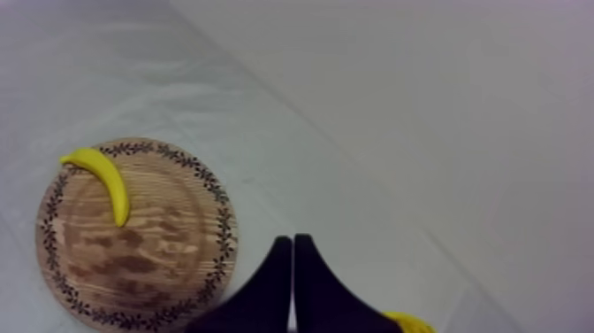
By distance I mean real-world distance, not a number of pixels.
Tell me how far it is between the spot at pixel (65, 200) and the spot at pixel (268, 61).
They're about 44.4 cm apart.

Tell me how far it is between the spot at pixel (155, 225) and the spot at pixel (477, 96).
They're about 52.3 cm apart.

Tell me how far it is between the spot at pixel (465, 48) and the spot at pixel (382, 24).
They're about 13.6 cm apart.

